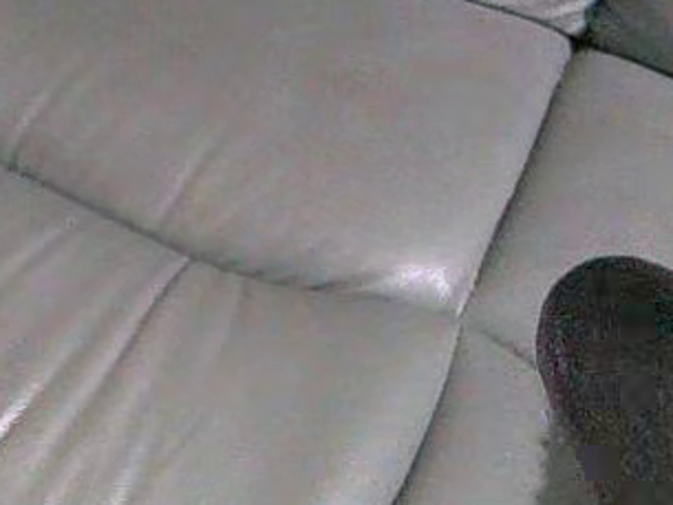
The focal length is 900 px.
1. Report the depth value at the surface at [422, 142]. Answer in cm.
Roughly 56.7 cm from the viewpoint.
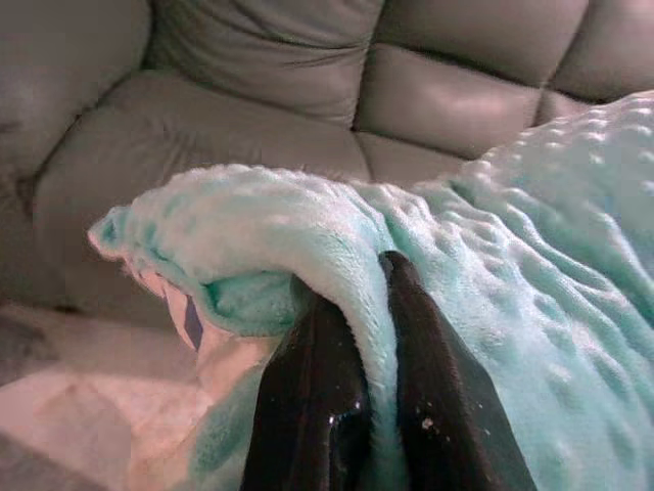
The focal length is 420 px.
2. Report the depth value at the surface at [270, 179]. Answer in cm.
Roughly 12.4 cm from the viewpoint.
